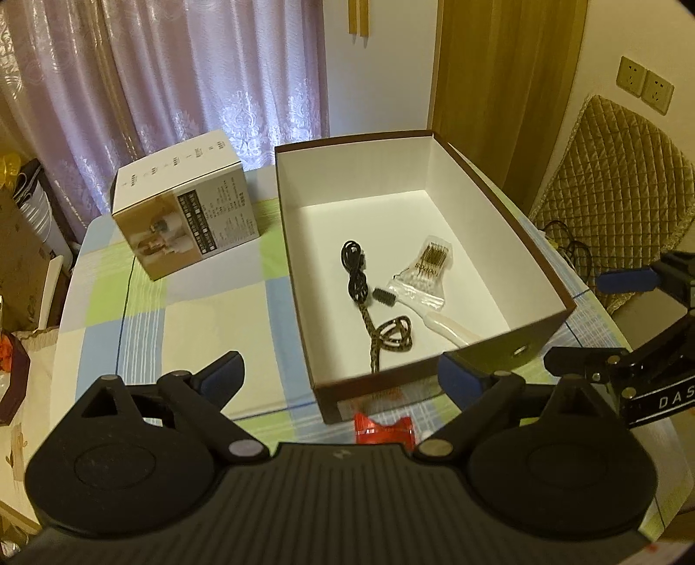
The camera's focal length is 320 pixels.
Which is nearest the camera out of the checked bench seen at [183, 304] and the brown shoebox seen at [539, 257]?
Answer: The brown shoebox is closest.
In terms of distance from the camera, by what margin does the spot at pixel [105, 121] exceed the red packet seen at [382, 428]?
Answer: 68.2 cm, approximately.
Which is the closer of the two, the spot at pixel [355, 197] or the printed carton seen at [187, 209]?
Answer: That would be the printed carton seen at [187, 209].
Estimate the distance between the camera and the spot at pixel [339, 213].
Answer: About 49.9 cm from the camera.
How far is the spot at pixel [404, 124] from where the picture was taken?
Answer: I'd estimate 75.2 cm.
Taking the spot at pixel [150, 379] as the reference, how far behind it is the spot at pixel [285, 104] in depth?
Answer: It's 94.7 cm deeper.
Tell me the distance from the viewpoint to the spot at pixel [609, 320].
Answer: 35.3 cm, roughly.
